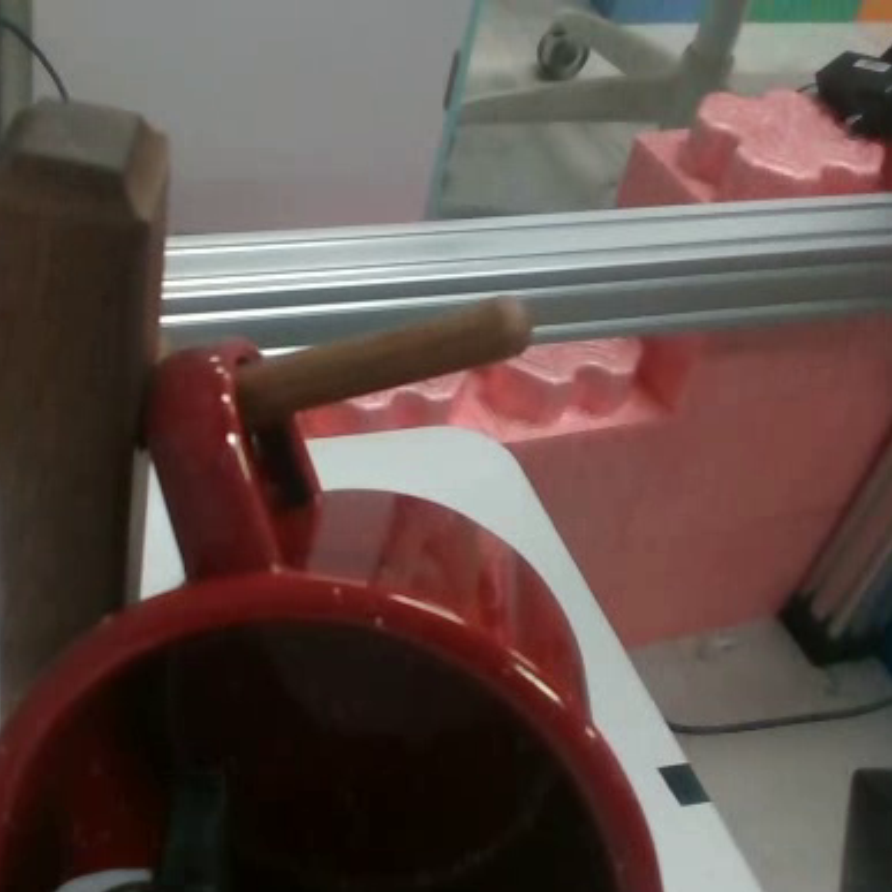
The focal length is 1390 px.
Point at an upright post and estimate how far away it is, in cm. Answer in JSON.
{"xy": [70, 392], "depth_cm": 20.4}
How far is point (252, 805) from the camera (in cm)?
27.8
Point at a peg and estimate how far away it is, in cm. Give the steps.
Pixel: (390, 360)
Edge pixels: (239, 399), (528, 320)
Span in pixels = √((528 - 239)² + (399 - 320)²) = 300 px
Actual span ≈ 4.4 cm
Depth = focal length · actual span / span in pixels = 1390 · 4.4 / 300 = 20.4 cm
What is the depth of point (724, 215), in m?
0.913
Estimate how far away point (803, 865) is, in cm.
121.9
